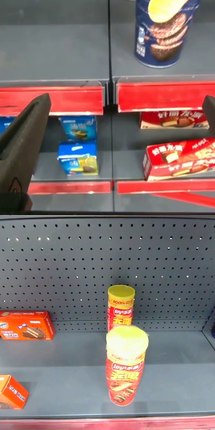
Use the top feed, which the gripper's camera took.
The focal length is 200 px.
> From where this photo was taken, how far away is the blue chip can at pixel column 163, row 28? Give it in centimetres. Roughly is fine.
Estimated at 23cm.
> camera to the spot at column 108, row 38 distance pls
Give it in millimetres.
About 326mm.
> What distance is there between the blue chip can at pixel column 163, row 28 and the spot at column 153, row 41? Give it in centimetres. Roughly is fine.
They're about 2cm apart.
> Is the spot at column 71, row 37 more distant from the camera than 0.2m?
Yes
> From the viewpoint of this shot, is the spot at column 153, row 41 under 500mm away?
Yes
